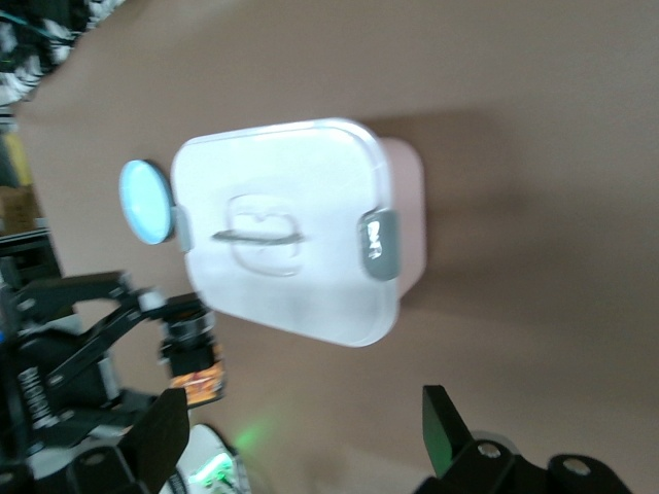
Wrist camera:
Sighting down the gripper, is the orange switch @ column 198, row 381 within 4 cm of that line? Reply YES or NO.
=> NO
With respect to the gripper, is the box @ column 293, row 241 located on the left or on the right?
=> left
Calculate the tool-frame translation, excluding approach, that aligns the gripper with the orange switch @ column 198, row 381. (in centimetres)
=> left: 8.0 cm and down: 4.4 cm
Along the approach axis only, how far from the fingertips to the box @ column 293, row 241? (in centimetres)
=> 27.5 cm
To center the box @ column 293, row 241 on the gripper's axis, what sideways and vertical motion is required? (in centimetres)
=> left: 2.8 cm and up: 3.6 cm
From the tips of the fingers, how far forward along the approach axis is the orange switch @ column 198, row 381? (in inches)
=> 4.2 in
